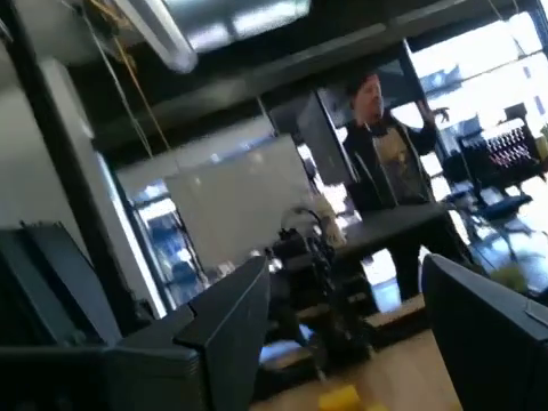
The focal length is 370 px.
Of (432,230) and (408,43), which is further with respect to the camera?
(408,43)

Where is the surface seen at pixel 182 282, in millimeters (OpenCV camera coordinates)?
(-826, 704, 3482)

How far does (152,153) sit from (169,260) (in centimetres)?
97.8

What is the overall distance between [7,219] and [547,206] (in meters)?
4.209

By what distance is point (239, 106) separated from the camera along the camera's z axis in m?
3.348

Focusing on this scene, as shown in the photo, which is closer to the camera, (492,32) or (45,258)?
(45,258)

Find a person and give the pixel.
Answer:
(383, 144)

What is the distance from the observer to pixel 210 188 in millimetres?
3232

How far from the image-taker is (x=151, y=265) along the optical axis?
3452 millimetres

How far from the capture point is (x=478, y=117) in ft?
9.292

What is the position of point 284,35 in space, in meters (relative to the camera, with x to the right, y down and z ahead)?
(0.097, -1.423, 3.111)

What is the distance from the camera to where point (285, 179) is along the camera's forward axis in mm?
3142

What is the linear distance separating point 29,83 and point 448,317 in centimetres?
84.0

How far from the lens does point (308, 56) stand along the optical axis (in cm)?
308.1

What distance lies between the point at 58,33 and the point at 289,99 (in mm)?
1767

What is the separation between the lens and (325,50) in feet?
10.031

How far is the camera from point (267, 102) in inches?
131.04

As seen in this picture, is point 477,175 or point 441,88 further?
point 441,88
